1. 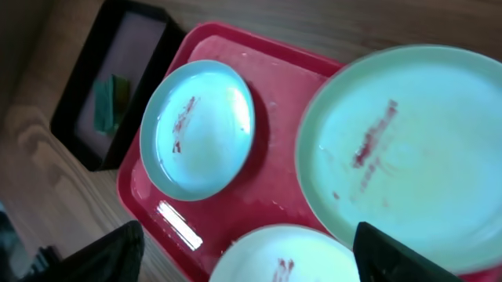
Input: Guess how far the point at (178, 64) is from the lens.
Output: 38.0 centimeters.
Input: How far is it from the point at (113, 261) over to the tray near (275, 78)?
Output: 26.8 centimeters.
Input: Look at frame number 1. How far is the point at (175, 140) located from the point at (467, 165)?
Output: 32.4 centimeters.
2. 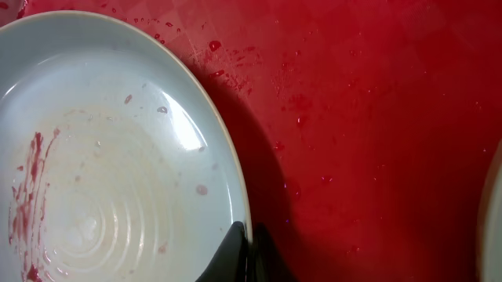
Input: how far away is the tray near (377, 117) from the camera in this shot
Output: 9.2 centimeters.
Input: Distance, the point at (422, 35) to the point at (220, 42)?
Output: 7.6 centimeters.
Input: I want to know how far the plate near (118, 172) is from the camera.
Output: 11.6 centimeters.
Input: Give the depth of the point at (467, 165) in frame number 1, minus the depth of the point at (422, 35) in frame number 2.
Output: 11.6 centimeters.
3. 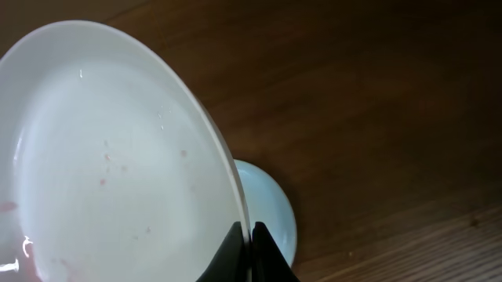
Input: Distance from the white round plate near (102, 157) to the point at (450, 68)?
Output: 44.6 centimeters.
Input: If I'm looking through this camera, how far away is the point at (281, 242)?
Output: 31.8 centimeters.
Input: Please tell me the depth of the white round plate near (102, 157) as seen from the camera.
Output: 12.0 centimeters.
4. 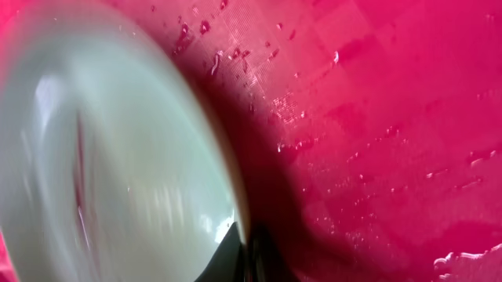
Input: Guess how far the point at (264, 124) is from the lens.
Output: 9.1 centimeters.
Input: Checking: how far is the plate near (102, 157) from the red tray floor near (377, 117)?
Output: 12.8 centimeters.
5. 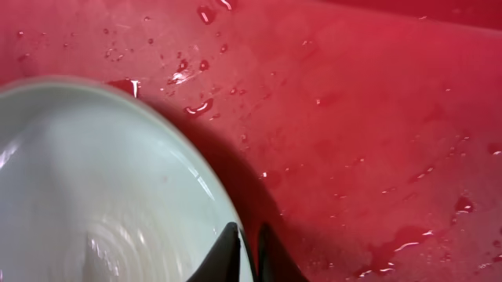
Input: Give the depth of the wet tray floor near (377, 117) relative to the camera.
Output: 9.7 centimeters.
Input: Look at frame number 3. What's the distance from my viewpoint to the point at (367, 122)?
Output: 35.4 centimeters.
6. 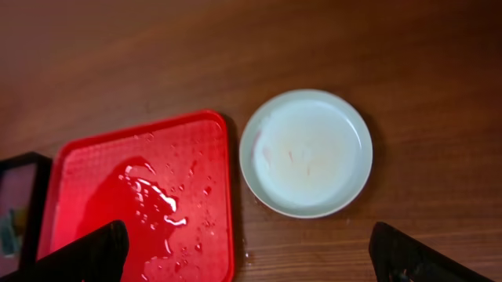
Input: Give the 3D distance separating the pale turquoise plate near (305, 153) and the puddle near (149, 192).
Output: 27.9 centimeters.
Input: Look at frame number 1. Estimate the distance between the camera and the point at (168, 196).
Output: 35.6 centimeters.
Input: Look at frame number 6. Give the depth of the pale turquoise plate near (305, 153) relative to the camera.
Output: 37.8 centimeters.
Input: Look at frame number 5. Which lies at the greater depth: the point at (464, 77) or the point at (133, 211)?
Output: The point at (133, 211).
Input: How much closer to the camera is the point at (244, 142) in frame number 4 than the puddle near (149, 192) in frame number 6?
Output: 35.3 centimeters.
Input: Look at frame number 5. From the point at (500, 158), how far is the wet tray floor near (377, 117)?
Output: 4.3 centimeters.
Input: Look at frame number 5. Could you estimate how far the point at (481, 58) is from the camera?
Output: 8.9 centimeters.
